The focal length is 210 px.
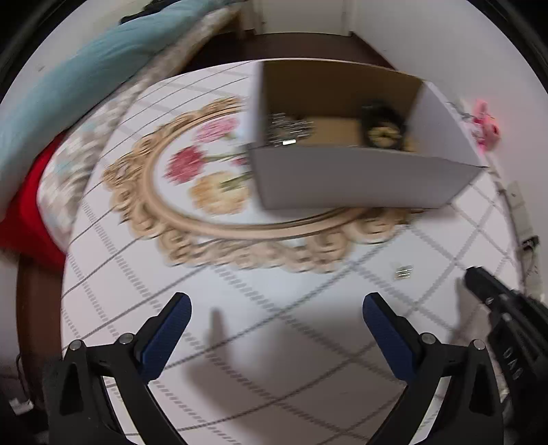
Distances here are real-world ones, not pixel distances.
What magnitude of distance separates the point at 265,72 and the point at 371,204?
5.88 inches

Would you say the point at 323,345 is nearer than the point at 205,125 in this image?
Yes

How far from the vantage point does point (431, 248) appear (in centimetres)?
14.4

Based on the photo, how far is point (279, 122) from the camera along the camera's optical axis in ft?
0.635

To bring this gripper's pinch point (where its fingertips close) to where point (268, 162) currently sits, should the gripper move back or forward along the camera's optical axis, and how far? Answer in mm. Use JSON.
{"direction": "back", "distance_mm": 20}

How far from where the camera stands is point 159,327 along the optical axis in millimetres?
75

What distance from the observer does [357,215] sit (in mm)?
158

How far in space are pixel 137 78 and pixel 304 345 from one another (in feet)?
1.850

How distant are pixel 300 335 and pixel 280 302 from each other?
0.027 metres

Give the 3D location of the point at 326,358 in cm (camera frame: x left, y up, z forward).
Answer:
(-3.5, -8.6, 12.2)

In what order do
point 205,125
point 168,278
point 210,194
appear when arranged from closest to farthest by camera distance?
point 168,278 < point 210,194 < point 205,125

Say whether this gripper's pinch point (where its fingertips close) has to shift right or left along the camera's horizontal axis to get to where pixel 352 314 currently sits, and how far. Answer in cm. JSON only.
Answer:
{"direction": "right", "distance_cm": 5.4}

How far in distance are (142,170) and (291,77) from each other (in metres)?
0.182

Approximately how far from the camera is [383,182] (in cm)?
12.5

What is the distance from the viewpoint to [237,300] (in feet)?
0.462

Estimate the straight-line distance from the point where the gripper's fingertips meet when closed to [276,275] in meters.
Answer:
0.016

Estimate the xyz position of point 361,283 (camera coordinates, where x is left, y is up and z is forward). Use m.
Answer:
(-0.061, -0.036, 0.139)

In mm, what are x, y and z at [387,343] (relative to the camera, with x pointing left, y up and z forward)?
(-50, -49, 75)

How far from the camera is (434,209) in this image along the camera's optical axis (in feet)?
0.512

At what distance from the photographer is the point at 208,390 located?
11.6cm

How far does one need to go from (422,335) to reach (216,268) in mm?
136

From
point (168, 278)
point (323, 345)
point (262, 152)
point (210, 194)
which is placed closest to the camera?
point (262, 152)

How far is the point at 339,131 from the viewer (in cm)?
18.9

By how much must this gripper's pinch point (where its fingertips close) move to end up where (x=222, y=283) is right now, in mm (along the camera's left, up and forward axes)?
(38, -2, 15)

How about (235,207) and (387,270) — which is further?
(235,207)

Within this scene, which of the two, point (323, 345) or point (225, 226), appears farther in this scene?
point (225, 226)

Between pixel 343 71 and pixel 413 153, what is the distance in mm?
116
